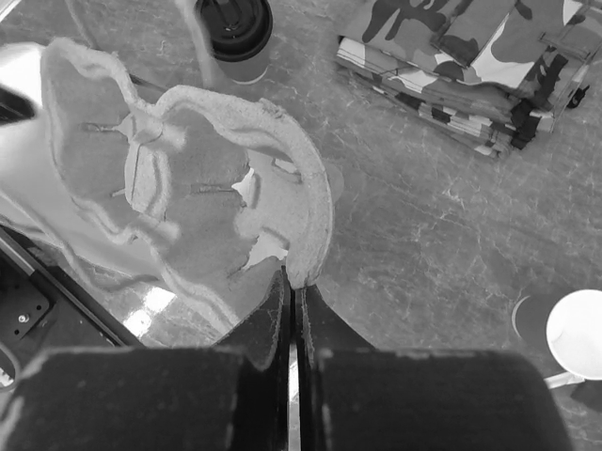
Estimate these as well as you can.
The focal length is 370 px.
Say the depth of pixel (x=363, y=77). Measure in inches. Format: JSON {"answer_in": 18.5}
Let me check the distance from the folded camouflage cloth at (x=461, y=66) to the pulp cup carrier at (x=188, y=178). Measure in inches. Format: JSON {"answer_in": 16.0}
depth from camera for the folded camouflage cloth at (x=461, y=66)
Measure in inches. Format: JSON {"answer_in": 17.5}
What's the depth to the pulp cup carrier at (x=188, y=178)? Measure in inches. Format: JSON {"answer_in": 6.8}
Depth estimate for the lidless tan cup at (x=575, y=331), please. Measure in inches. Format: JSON {"answer_in": 14.5}
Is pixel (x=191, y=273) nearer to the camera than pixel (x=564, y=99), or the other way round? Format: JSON {"answer": "pixel (x=191, y=273)"}
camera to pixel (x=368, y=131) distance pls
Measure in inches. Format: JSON {"answer_in": 19.0}
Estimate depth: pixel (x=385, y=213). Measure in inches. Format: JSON {"answer_in": 18.6}
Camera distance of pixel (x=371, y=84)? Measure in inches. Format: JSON {"answer_in": 18.7}
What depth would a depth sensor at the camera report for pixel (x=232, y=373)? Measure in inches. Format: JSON {"answer_in": 1.3}
